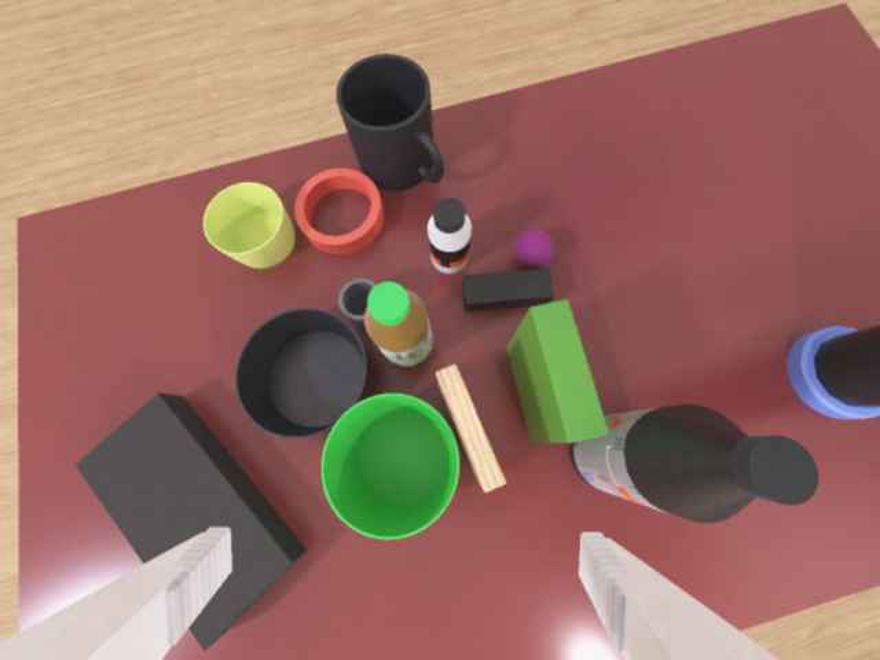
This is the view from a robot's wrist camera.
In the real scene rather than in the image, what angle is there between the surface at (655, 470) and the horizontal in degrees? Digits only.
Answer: 64
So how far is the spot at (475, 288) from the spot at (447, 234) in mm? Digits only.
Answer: 66
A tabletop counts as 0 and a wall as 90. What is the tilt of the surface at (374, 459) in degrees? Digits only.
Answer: 0
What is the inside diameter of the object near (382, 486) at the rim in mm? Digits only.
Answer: 104
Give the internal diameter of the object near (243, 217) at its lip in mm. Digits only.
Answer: 81
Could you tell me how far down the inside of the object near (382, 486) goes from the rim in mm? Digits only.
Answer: 89
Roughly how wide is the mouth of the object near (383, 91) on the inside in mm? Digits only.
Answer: 83
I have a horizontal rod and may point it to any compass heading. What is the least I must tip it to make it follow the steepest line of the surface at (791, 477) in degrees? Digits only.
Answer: 0
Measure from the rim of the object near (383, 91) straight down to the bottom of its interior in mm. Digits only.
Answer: 98
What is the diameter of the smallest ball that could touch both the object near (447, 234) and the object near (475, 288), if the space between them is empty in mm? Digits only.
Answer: 17
